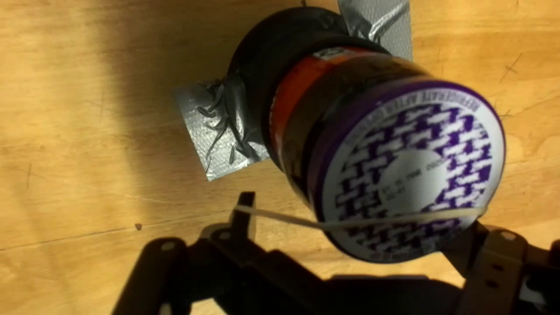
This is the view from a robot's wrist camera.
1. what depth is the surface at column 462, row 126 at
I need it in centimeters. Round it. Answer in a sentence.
The surface at column 462, row 126 appears at a camera distance of 10 cm.
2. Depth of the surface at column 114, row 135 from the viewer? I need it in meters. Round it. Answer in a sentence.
The surface at column 114, row 135 appears at a camera distance of 0.21 m.
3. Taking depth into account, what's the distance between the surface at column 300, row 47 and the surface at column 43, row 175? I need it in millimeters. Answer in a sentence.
Measured point to point, the surface at column 300, row 47 and the surface at column 43, row 175 are 185 mm apart.
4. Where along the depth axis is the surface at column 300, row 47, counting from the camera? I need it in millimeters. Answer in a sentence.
Seen from the camera, the surface at column 300, row 47 lies at a depth of 160 mm.
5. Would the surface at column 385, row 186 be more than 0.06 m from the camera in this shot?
Yes.
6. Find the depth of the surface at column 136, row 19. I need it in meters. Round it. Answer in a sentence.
The range from the camera to the surface at column 136, row 19 is 0.19 m.
